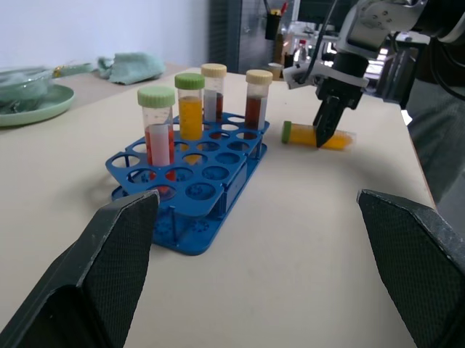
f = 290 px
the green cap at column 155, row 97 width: 33 millimetres
